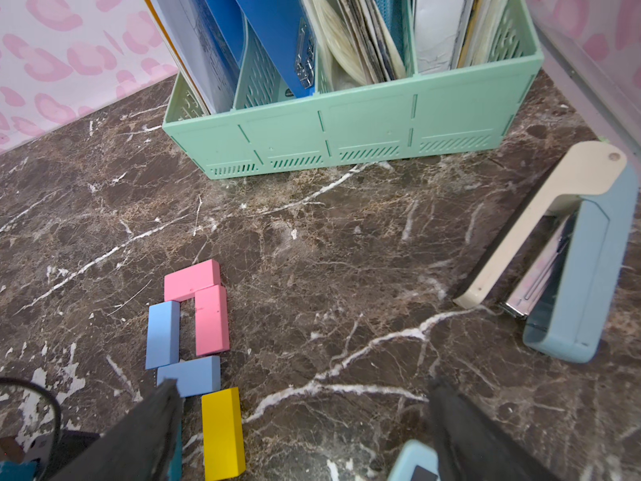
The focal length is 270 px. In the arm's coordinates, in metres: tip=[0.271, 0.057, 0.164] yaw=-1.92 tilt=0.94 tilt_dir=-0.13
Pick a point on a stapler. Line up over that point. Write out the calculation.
Stapler: pixel (571, 267)
Going straight down, the gripper lands at: (355, 386)
Gap right in the picture ≈ 0.158 m
Gap up in the picture ≈ 0.071 m
Picture right, in the arm's axes = (cos(yaw), sin(yaw)) = (cos(-1.92), sin(-1.92)) = (-0.342, -0.940)
Picture up, in the arm's axes = (-sin(yaw), cos(yaw)) = (0.940, -0.342)
Move = gap right × picture right + gap up × picture up = 0.158 × (-0.342, -0.940) + 0.071 × (0.940, -0.342) = (0.013, -0.173) m
New position = tip + move = (0.271, 0.057) + (0.013, -0.173) = (0.284, -0.116) m
Length of the move = √(0.013² + (-0.173)²) = 0.173 m
Already lined up (within 0.02 m)? 0.173 ≥ 0.02, so no
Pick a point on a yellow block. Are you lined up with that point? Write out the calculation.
Yellow block: pixel (222, 433)
Going straight down, the gripper lands at: (355, 386)
Gap right in the picture ≈ -0.114 m
Gap up in the picture ≈ -0.035 m
Picture right, in the arm's axes = (cos(yaw), sin(yaw)) = (cos(-1.92), sin(-1.92)) = (-0.342, -0.940)
Picture up, in the arm's axes = (-sin(yaw), cos(yaw)) = (0.940, -0.342)
Move = gap right × picture right + gap up × picture up = -0.114 × (-0.342, -0.940) + (-0.035) × (0.940, -0.342) = (0.006, 0.119) m
New position = tip + move = (0.271, 0.057) + (0.006, 0.119) = (0.277, 0.176) m
Length of the move = √(0.006² + 0.119²) = 0.119 m
Lined up (within 0.02 m)? 0.119 ≥ 0.02, so no
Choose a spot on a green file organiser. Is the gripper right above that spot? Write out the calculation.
Green file organiser: pixel (358, 125)
Going straight down, the gripper lands at: (355, 386)
Gap right in the picture ≈ 0.026 m
Gap up in the picture ≈ 0.205 m
Picture right, in the arm's axes = (cos(yaw), sin(yaw)) = (cos(-1.92), sin(-1.92)) = (-0.342, -0.940)
Picture up, in the arm's axes = (-sin(yaw), cos(yaw)) = (0.940, -0.342)
Move = gap right × picture right + gap up × picture up = 0.026 × (-0.342, -0.940) + 0.205 × (0.940, -0.342) = (0.184, -0.095) m
New position = tip + move = (0.271, 0.057) + (0.184, -0.095) = (0.455, -0.038) m
Length of the move = √(0.184² + (-0.095)²) = 0.207 m
Lined up (within 0.02 m)? 0.207 ≥ 0.02, so no
